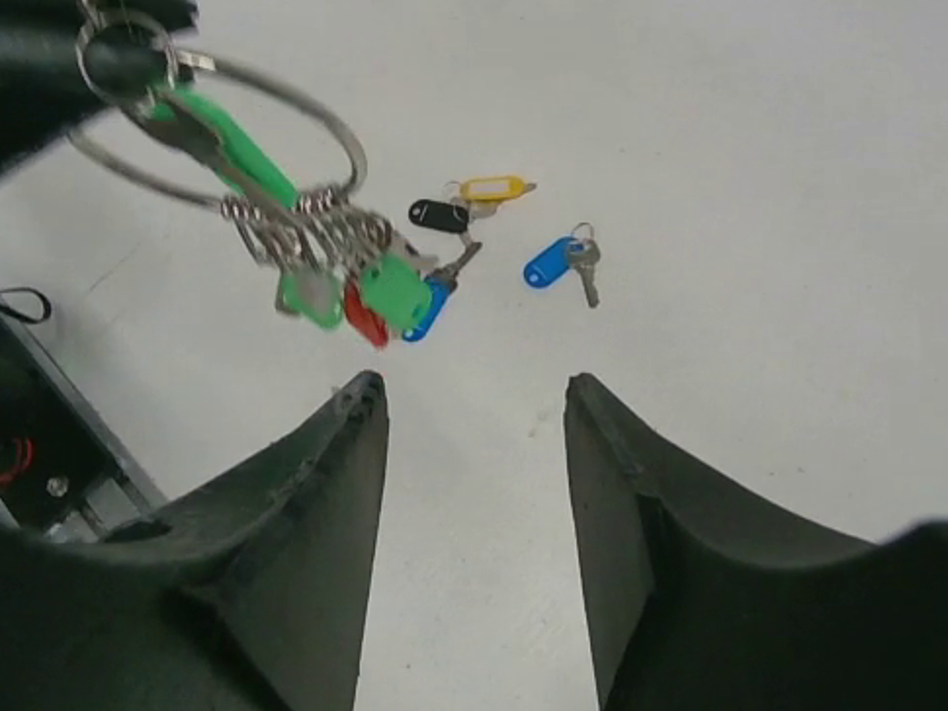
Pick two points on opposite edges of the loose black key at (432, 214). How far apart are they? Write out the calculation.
Physical size ≈ 4.8 cm
Edge pixels: (408, 211), (470, 221)
Apparent size = √((470 - 408)² + (221 - 211)²) = 63 px
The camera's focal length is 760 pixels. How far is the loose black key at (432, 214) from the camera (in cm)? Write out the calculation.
Depth = focal length × physical size / apparent size = 760 × 4.8 / 63 = 57.9 cm
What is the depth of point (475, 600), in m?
0.439
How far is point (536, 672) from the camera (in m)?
0.416
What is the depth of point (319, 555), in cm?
8.7
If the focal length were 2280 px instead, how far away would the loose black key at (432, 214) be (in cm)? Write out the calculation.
Depth = focal length × physical size / apparent size = 2280 × 4.8 / 63 = 173.7 cm
